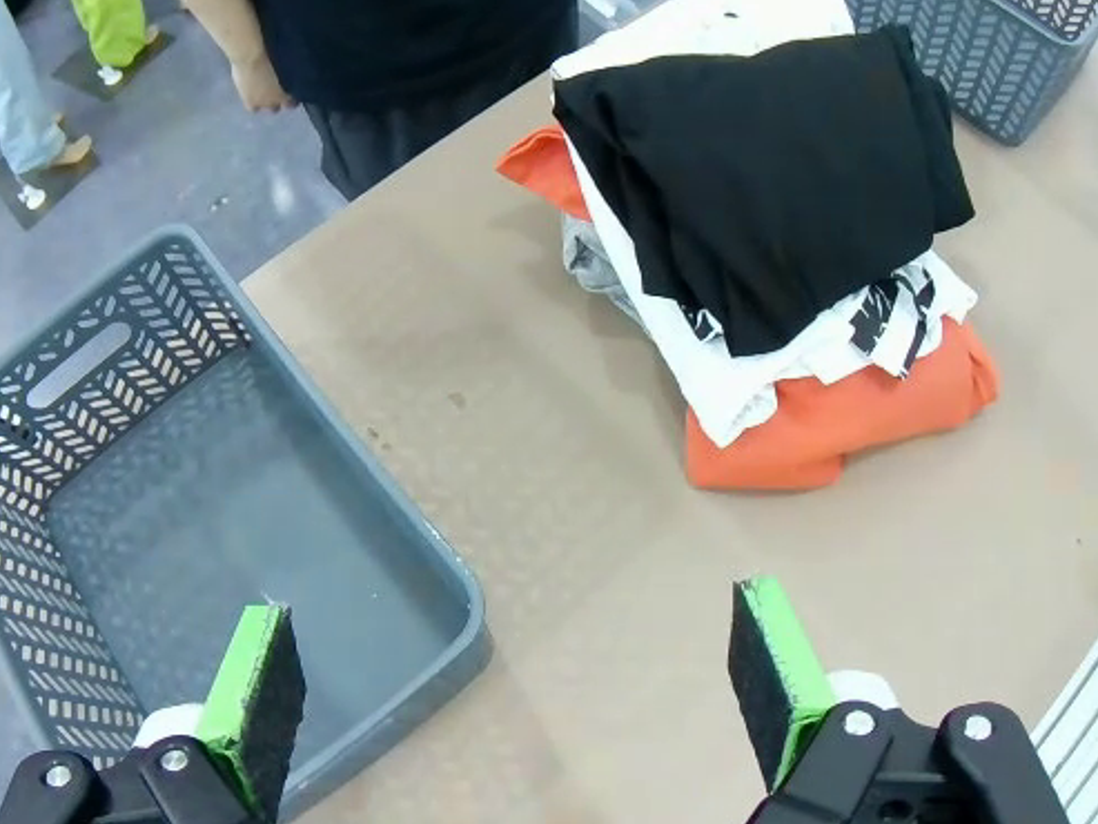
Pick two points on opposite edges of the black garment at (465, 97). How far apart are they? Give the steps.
Real size ≈ 27.7 cm
Edge pixels: (323, 154), (543, 67)
Size in the image = √((543 - 323)² + (154 - 67)²) = 237 px
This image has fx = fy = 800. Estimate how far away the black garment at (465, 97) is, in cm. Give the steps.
Depth = focal length · real size / size in the image = 800 · 27.7 / 237 = 93.5 cm
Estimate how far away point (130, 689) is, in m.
0.44
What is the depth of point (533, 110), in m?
0.63
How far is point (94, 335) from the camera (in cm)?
45.3
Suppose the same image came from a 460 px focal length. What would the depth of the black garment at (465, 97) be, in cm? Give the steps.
Depth = focal length · real size / size in the image = 460 · 27.7 / 237 = 53.8 cm
